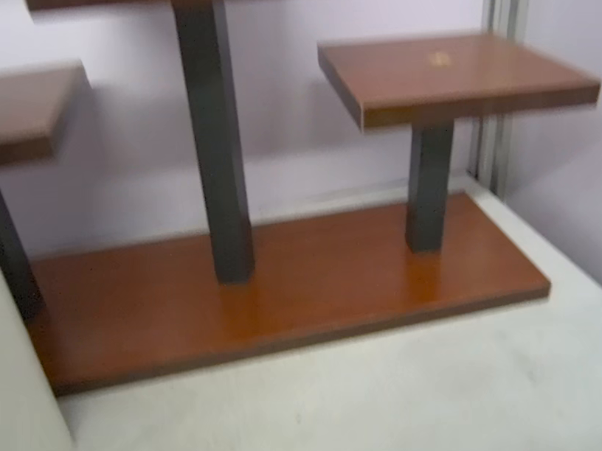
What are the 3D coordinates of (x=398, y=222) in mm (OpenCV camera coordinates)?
(92, -2, 458)

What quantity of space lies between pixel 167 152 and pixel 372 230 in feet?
0.64

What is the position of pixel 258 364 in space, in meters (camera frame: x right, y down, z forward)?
(-0.028, 0.090, 0.348)

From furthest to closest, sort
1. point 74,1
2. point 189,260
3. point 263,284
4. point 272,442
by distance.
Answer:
1. point 189,260
2. point 263,284
3. point 272,442
4. point 74,1

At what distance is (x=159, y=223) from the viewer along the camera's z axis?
19.01 inches

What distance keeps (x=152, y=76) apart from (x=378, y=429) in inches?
12.46

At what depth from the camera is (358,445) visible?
289 millimetres

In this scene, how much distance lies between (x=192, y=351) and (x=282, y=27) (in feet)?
0.87

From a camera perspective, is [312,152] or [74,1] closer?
[74,1]

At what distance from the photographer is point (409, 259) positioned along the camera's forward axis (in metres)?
0.41

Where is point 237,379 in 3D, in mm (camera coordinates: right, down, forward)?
(-42, 97, 338)

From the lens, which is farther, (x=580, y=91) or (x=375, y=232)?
(x=375, y=232)

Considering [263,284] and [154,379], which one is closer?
[154,379]

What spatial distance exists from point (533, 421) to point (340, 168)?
0.952 feet

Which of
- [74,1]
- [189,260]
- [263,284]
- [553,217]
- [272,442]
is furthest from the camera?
[553,217]

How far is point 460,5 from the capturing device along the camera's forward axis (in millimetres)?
457

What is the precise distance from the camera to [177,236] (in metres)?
0.46

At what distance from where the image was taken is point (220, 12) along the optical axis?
0.983 feet

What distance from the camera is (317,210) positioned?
50.1cm

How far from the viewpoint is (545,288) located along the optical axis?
14.58 inches

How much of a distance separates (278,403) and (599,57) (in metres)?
0.35

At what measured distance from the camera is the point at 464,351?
34.3cm

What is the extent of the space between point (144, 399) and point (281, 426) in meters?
0.09
